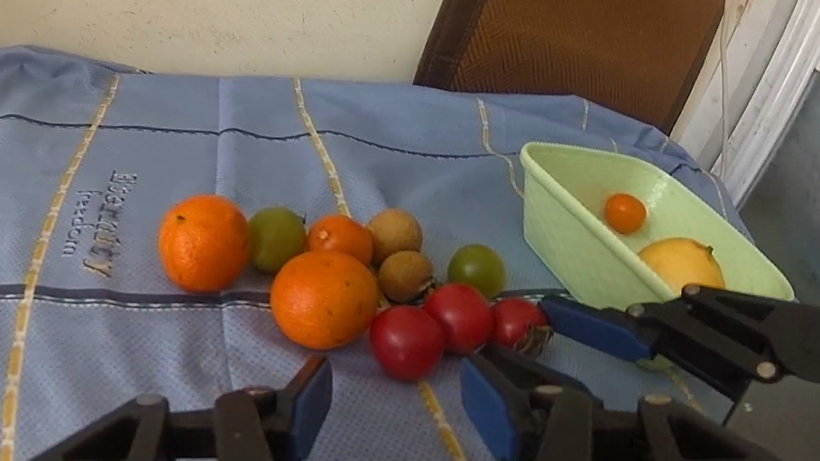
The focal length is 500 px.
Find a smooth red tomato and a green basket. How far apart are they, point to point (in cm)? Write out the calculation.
Smooth red tomato: at (405, 336), depth ≈ 18.3 cm
Green basket: at (597, 264), depth ≈ 24.4 cm
Offset in the image plane ≈ 10.3 cm
Depth offset = 24.4 - 18.3 = 6.1 cm
Straight-line distance = √(offset in the image plane² + depth offset²) = √(10.3² + 6.1²) = 12.0 cm
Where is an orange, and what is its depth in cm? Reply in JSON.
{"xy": [202, 240], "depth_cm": 17.6}
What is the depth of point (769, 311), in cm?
15.6
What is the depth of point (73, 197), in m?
0.211
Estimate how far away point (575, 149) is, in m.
0.326
